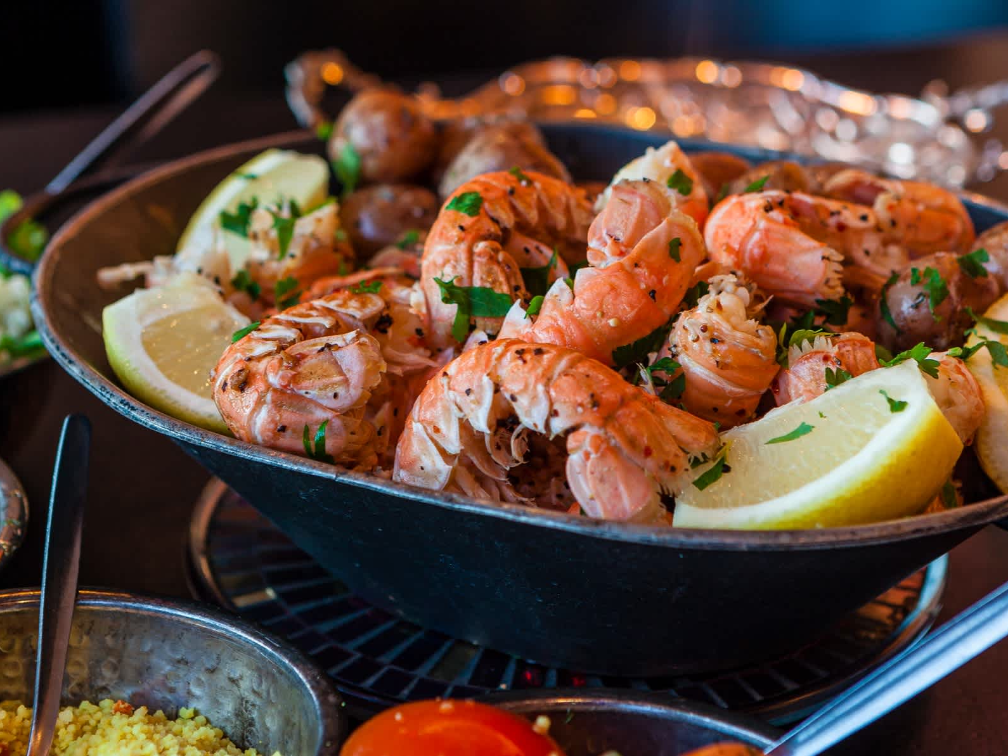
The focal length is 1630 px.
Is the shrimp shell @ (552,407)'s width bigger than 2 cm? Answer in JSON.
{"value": true}

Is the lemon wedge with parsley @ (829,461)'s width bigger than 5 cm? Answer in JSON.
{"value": false}

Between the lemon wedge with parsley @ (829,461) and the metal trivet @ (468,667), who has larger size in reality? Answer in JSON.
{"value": "metal trivet"}

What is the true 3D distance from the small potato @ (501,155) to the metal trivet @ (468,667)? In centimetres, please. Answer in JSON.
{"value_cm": 17.3}

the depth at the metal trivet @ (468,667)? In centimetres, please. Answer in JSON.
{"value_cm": 44.2}

